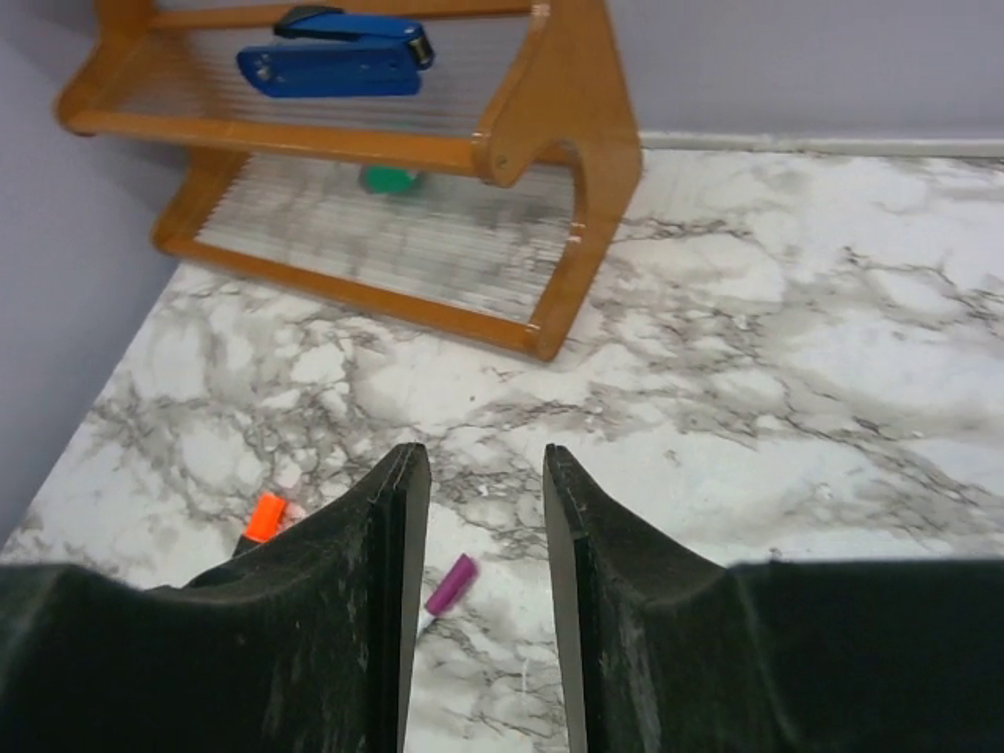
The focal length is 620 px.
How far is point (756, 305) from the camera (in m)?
0.405
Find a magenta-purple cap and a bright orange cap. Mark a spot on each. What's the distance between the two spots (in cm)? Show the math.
Magenta-purple cap: at (461, 573), depth ~ 39.0 cm
Bright orange cap: at (259, 524), depth ~ 46.0 cm
Offset across the image ~ 15.8 cm
Depth offset = 46.0 - 39.0 = 7.0 cm
Straight-line distance = sqrt(offset across the image**2 + depth offset**2) = sqrt(15.8**2 + 7.0**2) = 17.3 cm
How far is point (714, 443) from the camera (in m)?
0.377
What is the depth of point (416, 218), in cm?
56.1
